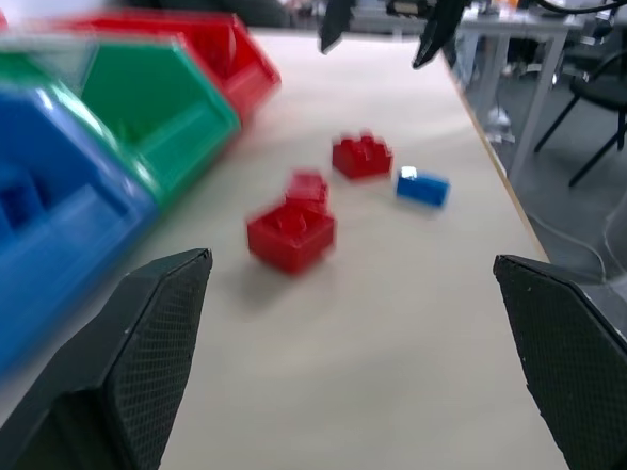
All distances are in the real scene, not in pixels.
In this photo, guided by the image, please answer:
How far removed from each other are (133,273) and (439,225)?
7.79 inches

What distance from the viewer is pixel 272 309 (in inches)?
7.32

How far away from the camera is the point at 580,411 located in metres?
0.07

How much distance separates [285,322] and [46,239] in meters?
0.10

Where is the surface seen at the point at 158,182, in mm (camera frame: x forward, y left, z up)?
(211, 77, 26)

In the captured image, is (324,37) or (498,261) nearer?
(498,261)

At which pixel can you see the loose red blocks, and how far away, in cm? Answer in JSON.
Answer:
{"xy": [292, 232], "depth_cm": 20.5}

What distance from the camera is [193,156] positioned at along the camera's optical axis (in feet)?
0.82

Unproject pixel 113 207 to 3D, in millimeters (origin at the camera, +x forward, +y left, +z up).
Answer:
(187, 88, 12)

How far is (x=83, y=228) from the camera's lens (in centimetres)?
17.0

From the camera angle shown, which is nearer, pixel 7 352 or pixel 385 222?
pixel 7 352

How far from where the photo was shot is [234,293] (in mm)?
195

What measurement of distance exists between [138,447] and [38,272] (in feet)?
0.37

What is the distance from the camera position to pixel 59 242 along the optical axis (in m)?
0.16

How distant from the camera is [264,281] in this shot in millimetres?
202

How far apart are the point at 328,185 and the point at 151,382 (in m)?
0.23

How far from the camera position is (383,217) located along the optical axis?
25.3 cm

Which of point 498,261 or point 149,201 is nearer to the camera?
point 498,261
